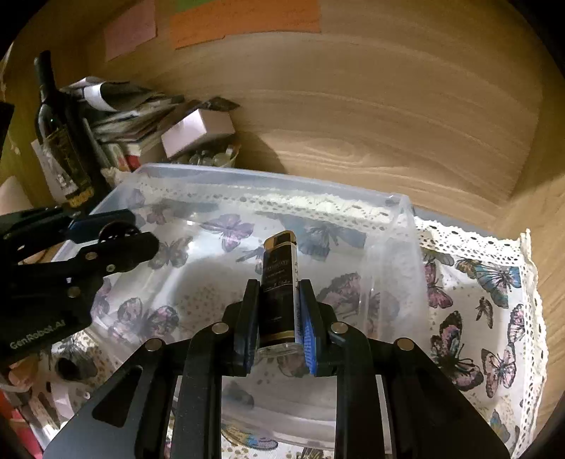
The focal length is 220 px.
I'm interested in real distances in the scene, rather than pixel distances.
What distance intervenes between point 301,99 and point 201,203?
177mm

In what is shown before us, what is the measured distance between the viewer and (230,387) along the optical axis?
0.12m

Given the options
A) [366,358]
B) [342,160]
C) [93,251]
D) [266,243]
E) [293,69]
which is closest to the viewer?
[366,358]

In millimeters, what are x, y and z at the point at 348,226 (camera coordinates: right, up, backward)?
(76, 8, -221)

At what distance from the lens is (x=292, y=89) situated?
0.724 feet

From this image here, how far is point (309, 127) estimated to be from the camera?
0.25m

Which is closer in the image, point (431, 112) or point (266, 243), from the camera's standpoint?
point (266, 243)

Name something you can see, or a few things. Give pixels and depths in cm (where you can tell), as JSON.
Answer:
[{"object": "dark gold-capped bottle", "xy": [279, 282], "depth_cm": 11.4}, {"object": "clear plastic bin", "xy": [247, 183]}]

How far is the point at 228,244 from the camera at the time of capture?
0.21m

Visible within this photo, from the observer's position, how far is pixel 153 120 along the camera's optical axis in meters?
0.21

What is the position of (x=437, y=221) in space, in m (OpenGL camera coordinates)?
(0.190, 0.014, -0.206)

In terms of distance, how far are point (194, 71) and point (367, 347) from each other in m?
0.35

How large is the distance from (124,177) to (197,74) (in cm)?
17.6

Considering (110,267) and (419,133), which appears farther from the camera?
(419,133)

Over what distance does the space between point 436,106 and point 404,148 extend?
0.07m

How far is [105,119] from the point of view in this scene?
0.655ft

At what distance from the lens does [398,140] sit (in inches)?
8.65

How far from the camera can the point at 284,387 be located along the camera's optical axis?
12.2 centimetres
